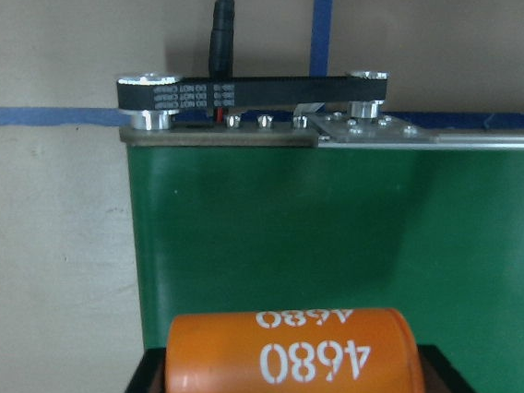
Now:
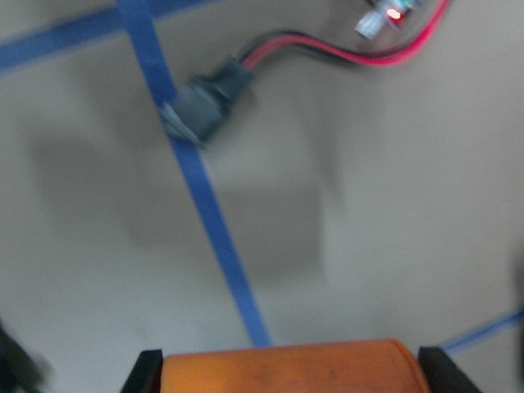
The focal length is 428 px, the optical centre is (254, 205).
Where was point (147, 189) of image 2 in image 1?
out of view
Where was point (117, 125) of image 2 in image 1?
out of view
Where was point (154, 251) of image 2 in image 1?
out of view
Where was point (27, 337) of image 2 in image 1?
out of view
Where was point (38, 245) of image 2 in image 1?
out of view
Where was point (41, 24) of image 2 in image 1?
out of view
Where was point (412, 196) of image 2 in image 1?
out of view
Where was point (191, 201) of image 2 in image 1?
out of view
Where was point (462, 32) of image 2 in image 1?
out of view
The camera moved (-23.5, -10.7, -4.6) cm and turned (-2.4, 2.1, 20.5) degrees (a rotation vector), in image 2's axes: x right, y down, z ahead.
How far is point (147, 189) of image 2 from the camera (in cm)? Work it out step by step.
Match in image 1: out of view, so can't triangulate
Depth by eye: about 19.3 cm
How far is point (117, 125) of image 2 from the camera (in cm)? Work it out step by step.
Match in image 1: out of view, so can't triangulate
Depth by eye: about 18.0 cm
